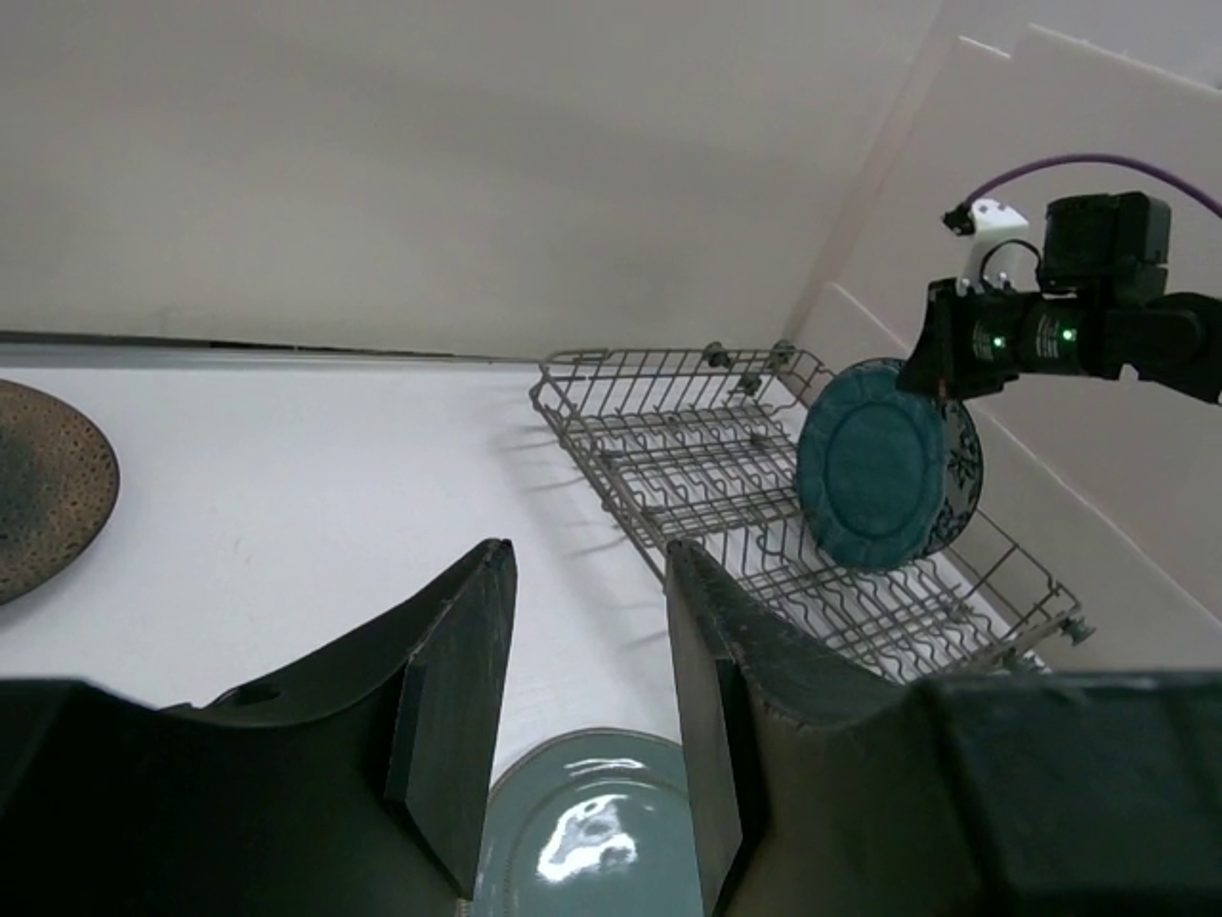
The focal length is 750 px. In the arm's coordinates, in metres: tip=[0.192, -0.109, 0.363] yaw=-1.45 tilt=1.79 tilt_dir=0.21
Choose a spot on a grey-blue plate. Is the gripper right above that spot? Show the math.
Grey-blue plate: at (587, 826)
Going straight down, the gripper lands: below the picture
Offset right in the picture ≈ 0.114 m
Offset up in the picture ≈ 0.131 m
Picture right, in the arm's axes = (cos(yaw), sin(yaw)) = (cos(-1.45), sin(-1.45)) = (0.121, -0.993)
Picture up, in the arm's axes = (-sin(yaw), cos(yaw)) = (0.993, 0.121)
Move = offset right × picture right + offset up × picture up = 0.114 × (0.121, -0.993) + 0.131 × (0.993, 0.121) = (0.144, -0.097) m
Goal = tip + move = (0.192, -0.109) + (0.144, -0.097) = (0.336, -0.206) m
Length of the move = √(0.144² + (-0.097)²) = 0.174 m
Lined up (within 0.02 m)? 0.174 ≥ 0.02, so no
